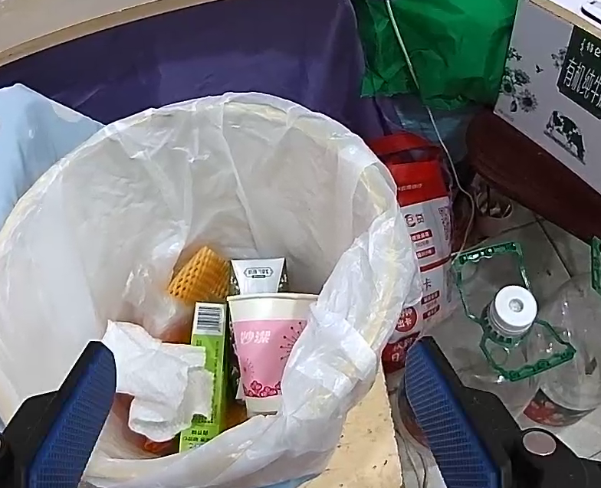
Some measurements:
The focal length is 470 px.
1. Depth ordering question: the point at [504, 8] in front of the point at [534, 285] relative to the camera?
Yep.
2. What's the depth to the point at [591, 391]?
0.652 m, roughly.
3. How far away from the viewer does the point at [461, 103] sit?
Around 0.705 m.
